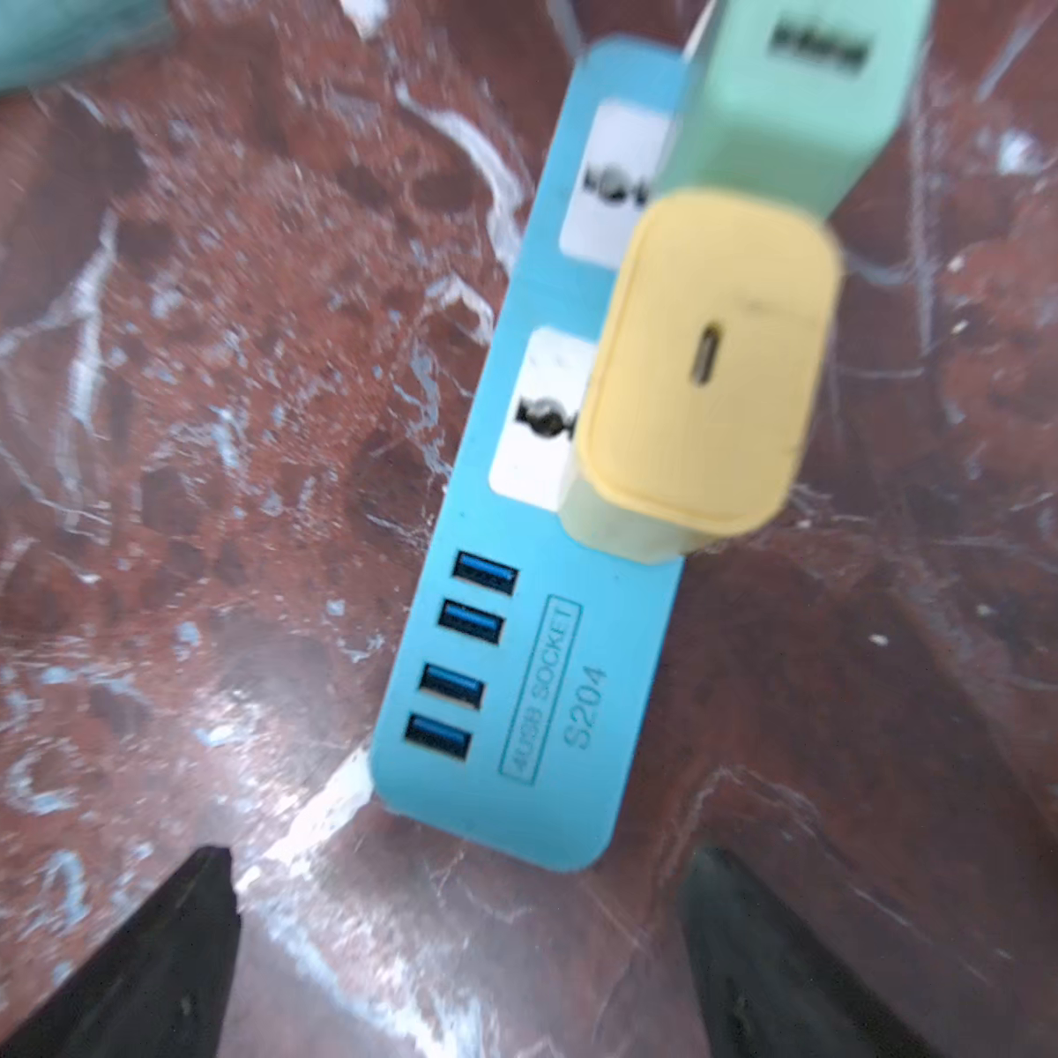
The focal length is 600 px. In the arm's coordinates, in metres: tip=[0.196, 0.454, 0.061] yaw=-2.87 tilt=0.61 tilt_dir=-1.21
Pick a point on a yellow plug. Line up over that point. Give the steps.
Yellow plug: at (705, 368)
Going straight down, the gripper lands at: (469, 833)
Gap right in the picture ≈ 0.034 m
Gap up in the picture ≈ 0.068 m
Picture right, in the arm's axes = (cos(yaw), sin(yaw)) = (cos(-2.87), sin(-2.87)) = (-0.963, -0.268)
Picture up, in the arm's axes = (-sin(yaw), cos(yaw)) = (0.268, -0.963)
Move = gap right × picture right + gap up × picture up = 0.034 × (-0.963, -0.268) + 0.068 × (0.268, -0.963) = (-0.015, -0.075) m
New position = tip + move = (0.196, 0.454) + (-0.015, -0.075) = (0.181, 0.379) m
Length of the move = √((-0.015)² + (-0.075)²) = 0.076 m
Lined up already (within 0.02 m)? 0.076 ≥ 0.02, so no
